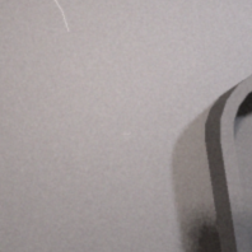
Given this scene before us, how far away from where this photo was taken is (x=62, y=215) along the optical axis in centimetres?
26.9

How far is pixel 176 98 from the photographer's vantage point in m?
0.269

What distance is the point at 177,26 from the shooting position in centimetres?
27.0

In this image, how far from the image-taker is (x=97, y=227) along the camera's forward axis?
0.269 m

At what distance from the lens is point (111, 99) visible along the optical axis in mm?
270

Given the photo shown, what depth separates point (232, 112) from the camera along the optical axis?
211 millimetres

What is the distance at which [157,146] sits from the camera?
0.881 ft

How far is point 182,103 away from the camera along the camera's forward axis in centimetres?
26.9
